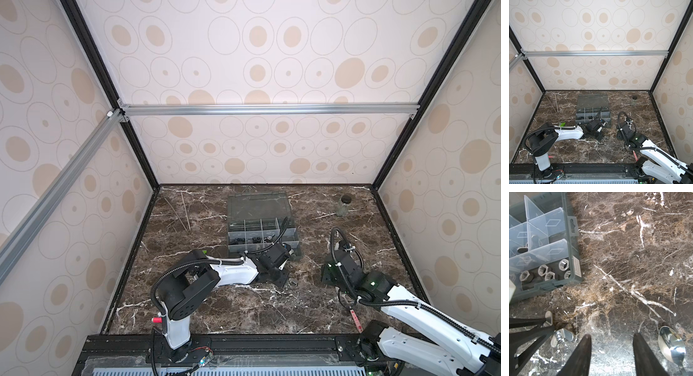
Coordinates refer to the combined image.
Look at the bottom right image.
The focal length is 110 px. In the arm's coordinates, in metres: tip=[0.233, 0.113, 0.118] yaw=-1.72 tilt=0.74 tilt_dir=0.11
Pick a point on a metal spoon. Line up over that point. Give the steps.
Metal spoon: pixel (671, 344)
Where the gripper would land: (625, 321)
Offset right in the image ≈ 0.067 m
Offset up in the image ≈ -0.026 m
Image right, in the arm's axes = (cos(yaw), sin(yaw)) = (cos(-1.72), sin(-1.72)) = (-0.149, -0.989)
Image up, in the arm's axes = (-sin(yaw), cos(yaw)) = (0.989, -0.149)
Move = offset right × image right + offset up × image up = 0.067 × (-0.149, -0.989) + (-0.026) × (0.989, -0.149) = (-0.036, -0.062) m
New position = tip + move = (0.233, 0.113) + (-0.036, -0.062) = (0.197, 0.051) m
Distance to move = √((-0.036)² + (-0.062)²) = 0.072 m
Lined up before moving (within 0.02 m)? 0.072 ≥ 0.02, so no
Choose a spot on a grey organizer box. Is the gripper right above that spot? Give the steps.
Grey organizer box: pixel (574, 248)
Where the gripper would land: (625, 321)
Offset right in the image ≈ -0.090 m
Offset up in the image ≈ 0.126 m
Image right, in the arm's axes = (cos(yaw), sin(yaw)) = (cos(-1.72), sin(-1.72)) = (-0.149, -0.989)
Image up, in the arm's axes = (-sin(yaw), cos(yaw)) = (0.989, -0.149)
Move = offset right × image right + offset up × image up = -0.090 × (-0.149, -0.989) + 0.126 × (0.989, -0.149) = (0.138, 0.070) m
New position = tip + move = (0.233, 0.113) + (0.138, 0.070) = (0.371, 0.183) m
Distance to move = √(0.138² + 0.070²) = 0.155 m
Lined up (within 0.02 m)? 0.155 ≥ 0.02, so no
